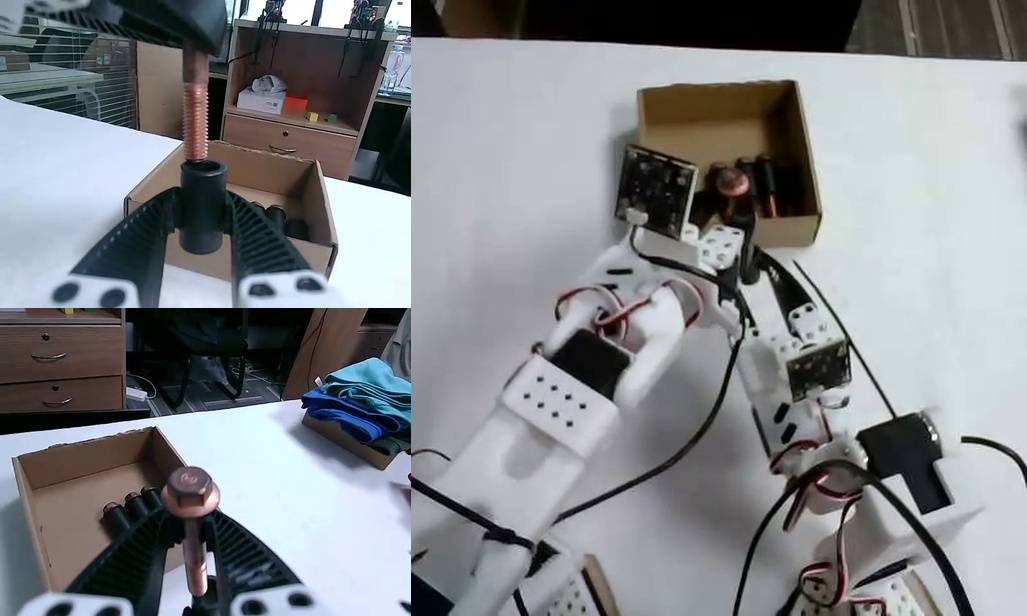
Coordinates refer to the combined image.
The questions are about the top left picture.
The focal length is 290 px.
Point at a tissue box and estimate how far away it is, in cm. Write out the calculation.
Location: (263, 99)
Endpoints: (238, 97), (282, 102)
Size in the image = sqrt((282 - 238)^2 + (102 - 97)^2) = 44 px
Physical size: about 16.2 cm
Distance = focal length * physical size / size in the image = 290 * 16.2 / 44 = 106.8 cm
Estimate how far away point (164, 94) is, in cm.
109.6
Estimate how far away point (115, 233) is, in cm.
9.9
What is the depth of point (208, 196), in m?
0.116
